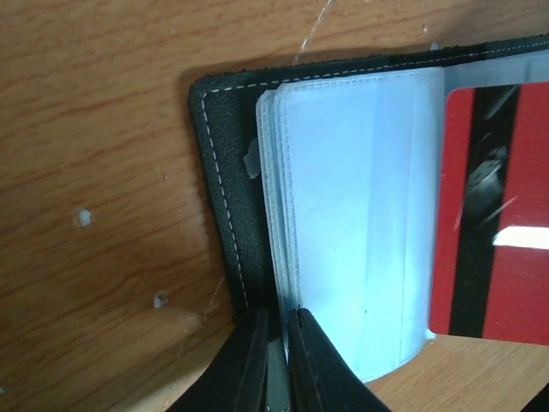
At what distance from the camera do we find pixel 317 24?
0.291 feet

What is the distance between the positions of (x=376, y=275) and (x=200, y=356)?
0.056 meters

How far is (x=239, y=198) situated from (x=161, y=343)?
43 mm

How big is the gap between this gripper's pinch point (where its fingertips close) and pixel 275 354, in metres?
0.010

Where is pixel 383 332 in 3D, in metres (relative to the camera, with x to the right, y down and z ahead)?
(0.036, 0.041, 0.108)

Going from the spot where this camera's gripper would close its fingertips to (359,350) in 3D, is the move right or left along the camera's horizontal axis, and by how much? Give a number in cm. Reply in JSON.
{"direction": "right", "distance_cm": 2.7}

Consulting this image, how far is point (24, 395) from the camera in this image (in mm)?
75

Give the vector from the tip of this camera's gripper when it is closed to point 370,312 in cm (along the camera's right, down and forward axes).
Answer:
(2.9, -0.2, 0.9)

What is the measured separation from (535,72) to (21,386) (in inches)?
6.02

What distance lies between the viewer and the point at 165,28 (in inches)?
2.88

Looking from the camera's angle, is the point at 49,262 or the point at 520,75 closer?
the point at 49,262

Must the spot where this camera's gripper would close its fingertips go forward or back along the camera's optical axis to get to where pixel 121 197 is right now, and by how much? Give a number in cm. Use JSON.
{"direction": "back", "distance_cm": 1.9}

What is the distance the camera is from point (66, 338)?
0.077 m

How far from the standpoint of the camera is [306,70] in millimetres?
86

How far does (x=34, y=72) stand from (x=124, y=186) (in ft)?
0.090

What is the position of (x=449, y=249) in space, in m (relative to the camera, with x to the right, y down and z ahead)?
(0.057, 0.014, 0.108)

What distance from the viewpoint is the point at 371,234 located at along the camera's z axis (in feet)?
0.321

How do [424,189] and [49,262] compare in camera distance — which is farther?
[424,189]

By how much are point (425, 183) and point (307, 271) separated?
4.6 centimetres

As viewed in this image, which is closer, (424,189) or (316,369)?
(316,369)

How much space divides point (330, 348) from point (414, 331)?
6.2 cm

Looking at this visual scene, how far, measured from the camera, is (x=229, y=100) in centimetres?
7.9

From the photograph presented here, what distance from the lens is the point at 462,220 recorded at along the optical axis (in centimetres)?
10.4

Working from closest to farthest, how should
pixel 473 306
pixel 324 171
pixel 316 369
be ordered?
pixel 316 369 < pixel 324 171 < pixel 473 306

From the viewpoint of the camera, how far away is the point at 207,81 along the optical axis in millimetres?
76

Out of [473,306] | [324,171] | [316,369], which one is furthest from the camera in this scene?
[473,306]

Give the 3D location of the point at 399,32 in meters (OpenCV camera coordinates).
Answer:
(0.039, -0.053, 0.101)
